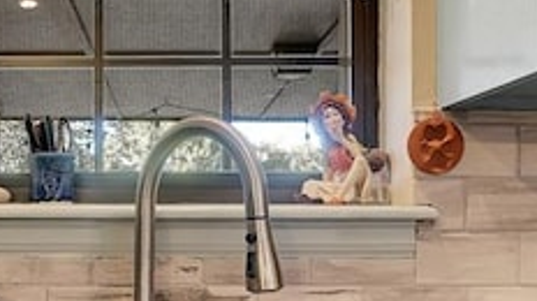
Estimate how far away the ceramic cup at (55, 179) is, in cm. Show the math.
Edge pixels: (53, 151), (53, 201)
True size ≈ 8.1 cm
Size in the image = 201 - 151 = 50 px
Focal length ≈ 870 px
Distance from the camera = focal length × true size / size in the image = 870 × 8.1 / 50 = 140.9 cm
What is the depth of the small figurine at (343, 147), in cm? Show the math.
Edge pixels: (338, 93), (338, 204)
True size ≈ 17.6 cm
Size in the image = 204 - 93 = 111 px
Distance from the camera = focal length × true size / size in the image = 870 × 17.6 / 111 = 137.9 cm
